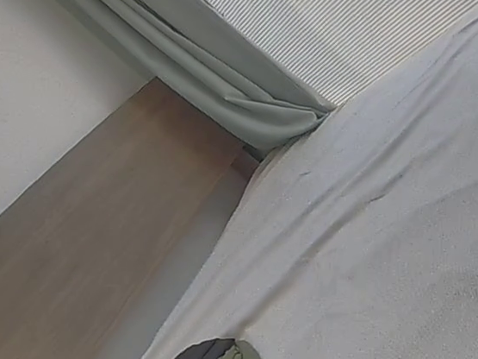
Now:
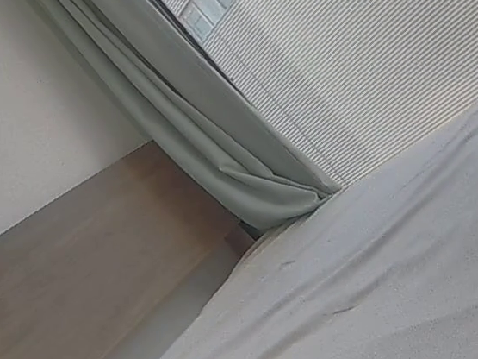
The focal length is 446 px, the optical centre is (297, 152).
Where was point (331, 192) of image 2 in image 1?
[327, 110]
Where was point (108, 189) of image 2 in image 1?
[123, 129]
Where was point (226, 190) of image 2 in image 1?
[231, 117]
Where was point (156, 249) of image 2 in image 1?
[174, 178]
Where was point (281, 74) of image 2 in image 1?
[271, 5]
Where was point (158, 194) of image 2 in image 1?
[167, 128]
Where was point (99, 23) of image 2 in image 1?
out of view
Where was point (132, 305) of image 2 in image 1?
[161, 230]
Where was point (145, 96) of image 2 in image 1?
[145, 37]
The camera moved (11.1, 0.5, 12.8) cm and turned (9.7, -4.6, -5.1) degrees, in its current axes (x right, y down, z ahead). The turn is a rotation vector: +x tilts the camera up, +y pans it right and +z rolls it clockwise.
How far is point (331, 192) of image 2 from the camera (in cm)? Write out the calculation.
In image 1: (327, 110)
Lens distortion: small
With the camera's turn undone = (327, 110) rotated by (-9.7, 4.6, 5.1) degrees = (364, 190)
Shift in x = 364 − 331 = 33 px
Pixels from centre = 364 − 297 = 67 px
Depth = (focal length × move right − pixels from centre × move ahead) / shift = (446 × 11.1 − 67 × 12.8) / 33 = (4950.6 − 857.6) / 33 = 4093 / 33 = 124.0 cm
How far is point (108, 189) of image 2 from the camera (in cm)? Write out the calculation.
In image 1: (123, 129)
Lens distortion: too large to triangulate
Estimated depth ≈ 121.2 cm
